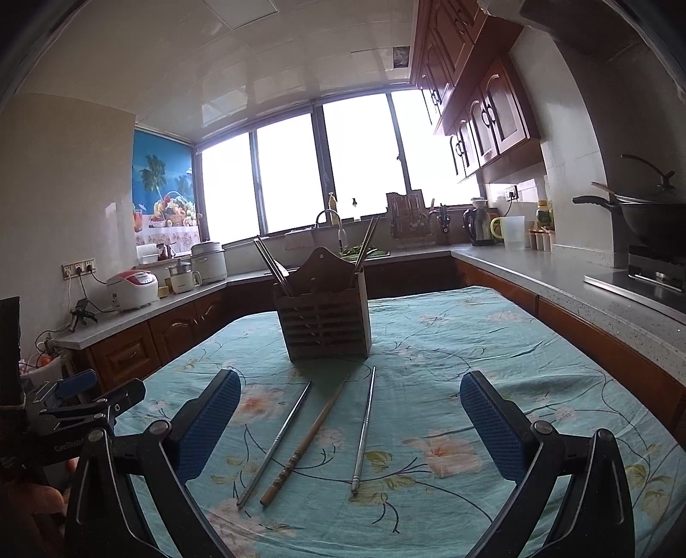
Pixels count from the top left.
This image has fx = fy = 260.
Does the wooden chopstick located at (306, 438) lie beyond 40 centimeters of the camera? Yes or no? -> no
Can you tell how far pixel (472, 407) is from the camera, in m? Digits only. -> 0.090
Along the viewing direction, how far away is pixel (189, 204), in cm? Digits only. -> 196.2
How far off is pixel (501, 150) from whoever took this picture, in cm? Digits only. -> 90.2
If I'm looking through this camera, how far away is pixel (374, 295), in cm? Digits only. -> 141.8
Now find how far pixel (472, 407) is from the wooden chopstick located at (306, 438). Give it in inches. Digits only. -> 7.6
